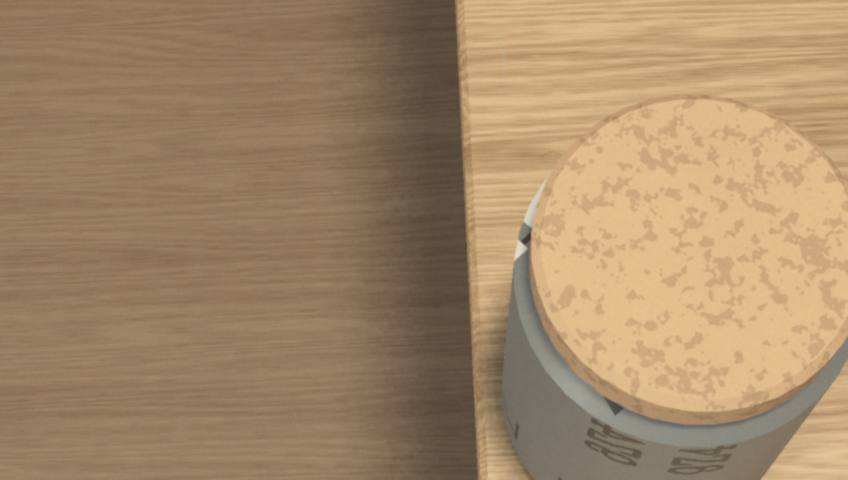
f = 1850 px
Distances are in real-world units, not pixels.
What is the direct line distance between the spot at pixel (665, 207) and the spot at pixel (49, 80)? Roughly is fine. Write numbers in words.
nine hundred twenty millimetres
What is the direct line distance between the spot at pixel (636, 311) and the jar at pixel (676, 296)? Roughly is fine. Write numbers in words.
nine millimetres
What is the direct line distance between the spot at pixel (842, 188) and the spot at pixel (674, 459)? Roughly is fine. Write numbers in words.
sixty-nine millimetres
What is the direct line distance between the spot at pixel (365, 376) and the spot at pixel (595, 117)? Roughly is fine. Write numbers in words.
six hundred sixty-six millimetres
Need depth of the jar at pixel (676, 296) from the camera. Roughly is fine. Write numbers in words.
three hundred eighty-one millimetres
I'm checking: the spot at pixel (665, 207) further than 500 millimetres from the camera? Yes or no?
no
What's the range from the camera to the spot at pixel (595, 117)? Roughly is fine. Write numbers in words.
five hundred twenty-nine millimetres
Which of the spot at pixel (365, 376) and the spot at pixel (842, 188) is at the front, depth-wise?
the spot at pixel (842, 188)
